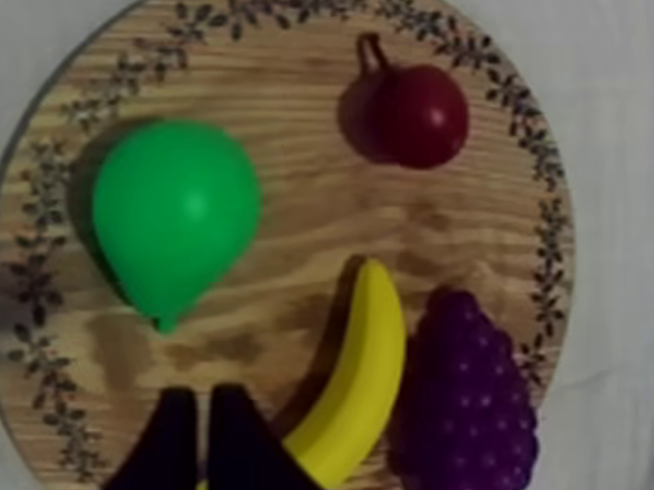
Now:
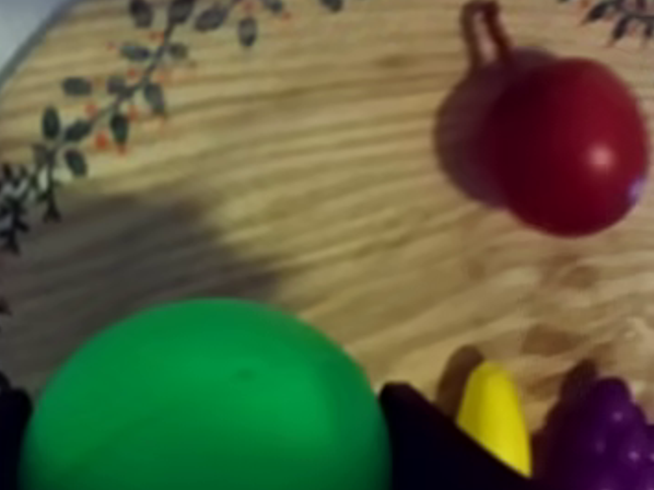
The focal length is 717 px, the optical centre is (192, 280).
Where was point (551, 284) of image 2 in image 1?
[416, 222]
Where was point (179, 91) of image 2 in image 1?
[196, 57]
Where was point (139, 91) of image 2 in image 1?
[174, 53]
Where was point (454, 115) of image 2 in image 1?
[350, 101]
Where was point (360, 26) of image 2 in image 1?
[298, 39]
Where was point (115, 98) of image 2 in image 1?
[160, 54]
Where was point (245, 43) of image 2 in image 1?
[234, 37]
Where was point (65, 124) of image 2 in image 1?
[131, 62]
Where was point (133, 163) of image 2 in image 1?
[165, 93]
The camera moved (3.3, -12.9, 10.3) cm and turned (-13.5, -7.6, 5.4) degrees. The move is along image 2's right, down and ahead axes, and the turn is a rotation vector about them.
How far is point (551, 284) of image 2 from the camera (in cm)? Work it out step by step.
Match in image 1: (416, 222)
Lens distortion: too large to triangulate
Depth by eye ≈ 22.6 cm
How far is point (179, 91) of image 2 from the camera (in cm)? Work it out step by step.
Match in image 1: (196, 57)
Lens distortion: too large to triangulate
Depth by eye ≈ 18.6 cm
